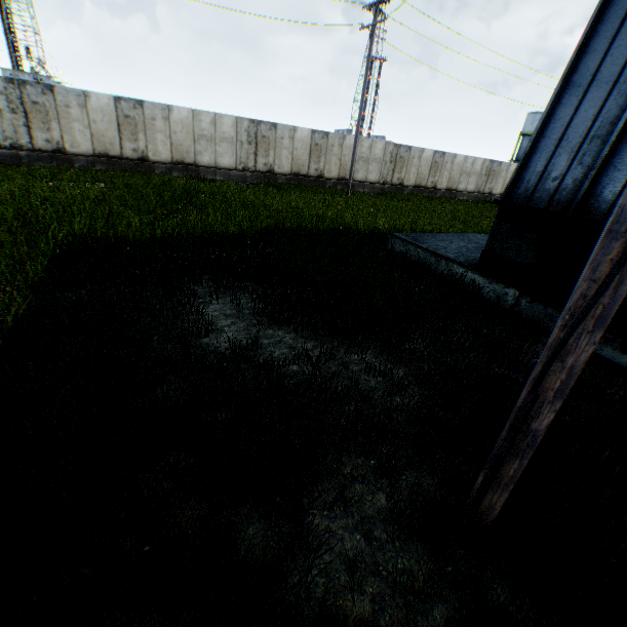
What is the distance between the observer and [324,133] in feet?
71.1

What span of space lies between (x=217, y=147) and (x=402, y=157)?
46.0 ft

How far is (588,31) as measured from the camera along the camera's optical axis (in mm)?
5981

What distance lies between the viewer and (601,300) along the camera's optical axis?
173 centimetres

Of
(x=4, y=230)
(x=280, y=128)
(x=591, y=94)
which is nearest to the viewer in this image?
(x=591, y=94)

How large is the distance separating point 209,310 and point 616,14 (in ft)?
29.4

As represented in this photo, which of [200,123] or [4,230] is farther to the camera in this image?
[200,123]

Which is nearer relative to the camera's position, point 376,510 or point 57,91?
point 376,510

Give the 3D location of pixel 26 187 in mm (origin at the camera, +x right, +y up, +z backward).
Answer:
(-8775, 3879, -10142)

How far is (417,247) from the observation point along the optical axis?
29.7ft

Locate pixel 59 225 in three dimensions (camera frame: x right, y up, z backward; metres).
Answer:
(-5.86, 2.05, -7.65)

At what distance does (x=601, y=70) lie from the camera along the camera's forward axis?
19.1 feet

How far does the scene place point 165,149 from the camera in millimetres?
18315

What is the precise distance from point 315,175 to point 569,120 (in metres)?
18.2

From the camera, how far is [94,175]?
49.2 ft

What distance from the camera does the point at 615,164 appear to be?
5535 millimetres

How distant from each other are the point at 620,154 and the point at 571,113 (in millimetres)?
1358

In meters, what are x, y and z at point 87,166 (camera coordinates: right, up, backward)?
(-11.74, 7.67, -17.19)

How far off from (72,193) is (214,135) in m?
10.5

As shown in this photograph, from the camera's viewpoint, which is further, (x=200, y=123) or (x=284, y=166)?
(x=284, y=166)

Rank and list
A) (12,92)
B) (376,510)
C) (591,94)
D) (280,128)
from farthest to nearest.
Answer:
(280,128)
(12,92)
(591,94)
(376,510)

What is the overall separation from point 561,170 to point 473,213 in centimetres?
1438

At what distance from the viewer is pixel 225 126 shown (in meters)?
19.0
